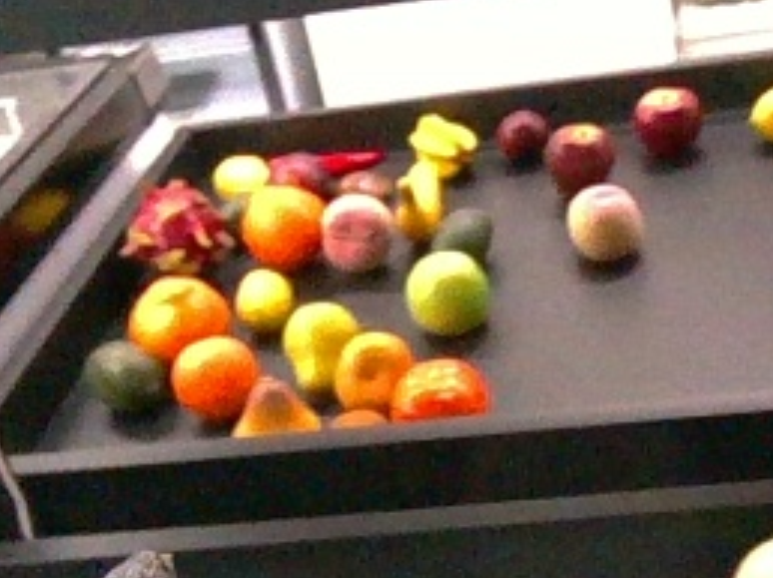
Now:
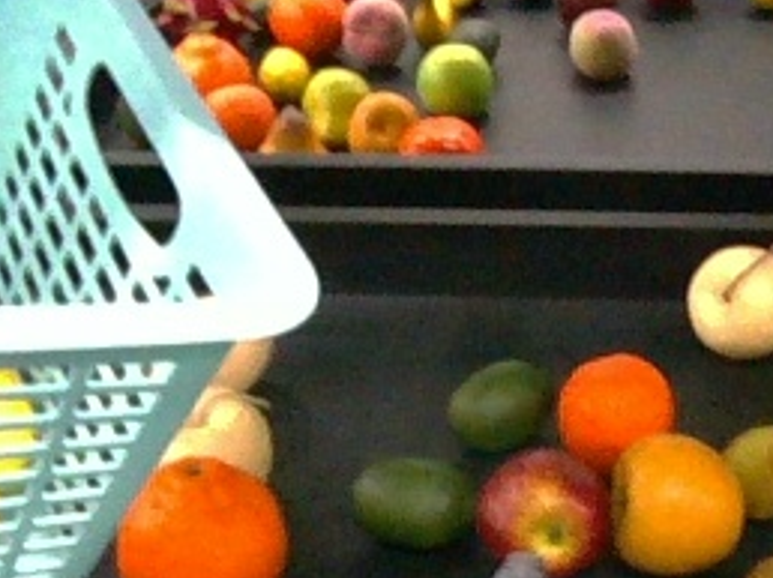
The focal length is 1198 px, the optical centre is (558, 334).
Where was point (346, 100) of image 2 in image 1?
[330, 341]
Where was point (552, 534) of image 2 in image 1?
out of view
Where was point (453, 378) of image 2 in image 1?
out of view
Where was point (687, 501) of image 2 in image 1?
out of view
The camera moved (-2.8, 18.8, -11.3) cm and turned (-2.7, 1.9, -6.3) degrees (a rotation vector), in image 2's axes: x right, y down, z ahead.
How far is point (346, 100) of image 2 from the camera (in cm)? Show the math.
In image 1: (330, 341)
Lens distortion: small
Without the rotation = (330, 341) rotated by (2.7, -1.9, 6.3) degrees = (292, 257)
Parallax in y = 257 - 100 = 157 px
Pixels from centre = 257 - 334 = -77 px
Depth = (focal length * move down - pixels from centre * move ahead) / parallax = (1198 * 18.8 - (-77) * (-11.3)) / 157 = (22522.4 - 870.1) / 157 = 21652.3 / 157 = 137.9 cm
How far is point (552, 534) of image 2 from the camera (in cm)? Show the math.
In image 1: out of view, so can't triangulate
Depth ~ 71.0 cm
